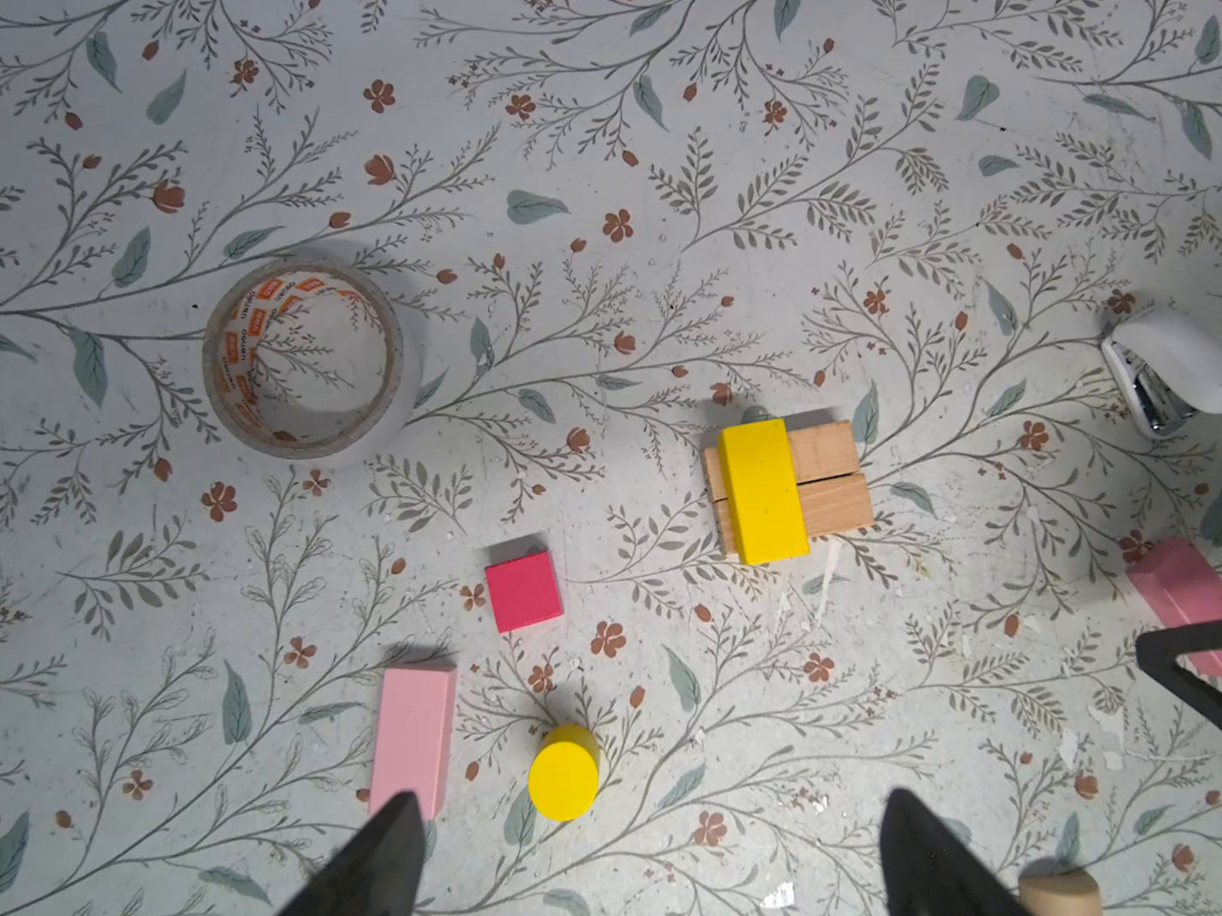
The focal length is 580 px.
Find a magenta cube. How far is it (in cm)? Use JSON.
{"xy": [522, 583], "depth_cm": 26.8}
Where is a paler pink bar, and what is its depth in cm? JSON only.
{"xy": [419, 690], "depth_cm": 26.0}
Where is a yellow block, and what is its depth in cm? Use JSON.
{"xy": [755, 451], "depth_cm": 26.7}
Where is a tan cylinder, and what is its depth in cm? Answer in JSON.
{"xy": [1062, 899], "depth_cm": 26.5}
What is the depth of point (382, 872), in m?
0.08
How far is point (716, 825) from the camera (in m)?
0.27
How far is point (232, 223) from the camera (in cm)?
29.5
